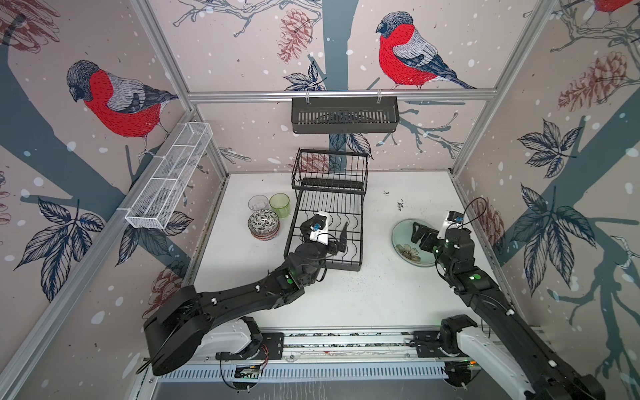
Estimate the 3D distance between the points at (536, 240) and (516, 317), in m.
0.413
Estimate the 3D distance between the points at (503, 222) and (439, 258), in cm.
45.5
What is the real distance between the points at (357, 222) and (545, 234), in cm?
60.4
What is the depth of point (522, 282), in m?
0.842
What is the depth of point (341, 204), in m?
1.080
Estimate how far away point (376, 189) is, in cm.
116.5
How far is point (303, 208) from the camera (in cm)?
106.3
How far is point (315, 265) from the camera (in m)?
0.570
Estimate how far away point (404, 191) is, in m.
1.152
